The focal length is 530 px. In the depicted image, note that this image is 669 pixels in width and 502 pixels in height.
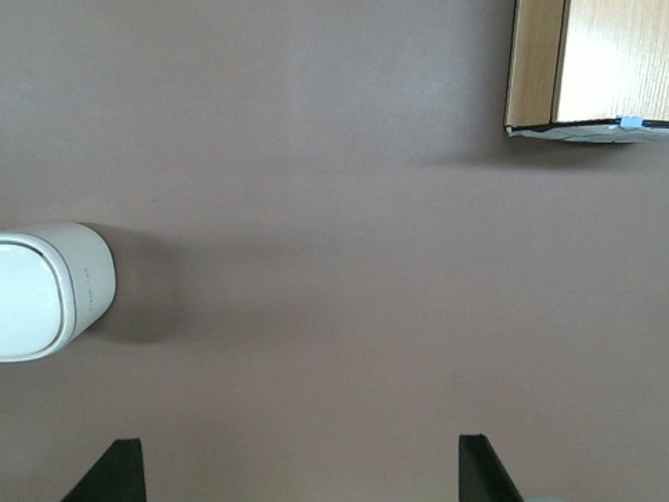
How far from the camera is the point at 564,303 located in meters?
0.666

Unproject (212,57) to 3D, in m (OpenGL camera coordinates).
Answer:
(-0.142, 0.225, -0.616)

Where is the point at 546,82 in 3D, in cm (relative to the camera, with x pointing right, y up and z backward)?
(20.0, 16.0, -49.7)

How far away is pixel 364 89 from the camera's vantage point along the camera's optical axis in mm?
619

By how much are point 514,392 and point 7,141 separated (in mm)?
710

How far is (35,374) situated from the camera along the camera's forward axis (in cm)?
70.6

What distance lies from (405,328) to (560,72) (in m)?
0.350

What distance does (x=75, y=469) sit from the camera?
0.731 metres

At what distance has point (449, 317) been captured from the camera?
2.217 ft

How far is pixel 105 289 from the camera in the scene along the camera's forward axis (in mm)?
641

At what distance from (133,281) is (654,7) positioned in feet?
2.091

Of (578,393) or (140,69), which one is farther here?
(578,393)

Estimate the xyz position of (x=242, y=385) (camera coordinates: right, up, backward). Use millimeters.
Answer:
(-121, -177, -704)

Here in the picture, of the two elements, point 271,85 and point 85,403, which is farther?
point 85,403

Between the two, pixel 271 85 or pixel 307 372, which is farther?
pixel 307 372

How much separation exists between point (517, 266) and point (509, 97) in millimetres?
204

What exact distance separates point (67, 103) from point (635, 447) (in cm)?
84.9

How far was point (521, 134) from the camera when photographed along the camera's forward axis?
1.915 ft

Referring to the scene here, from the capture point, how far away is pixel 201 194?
65.4cm

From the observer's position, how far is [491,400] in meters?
0.697

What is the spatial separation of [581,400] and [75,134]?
72.2 cm
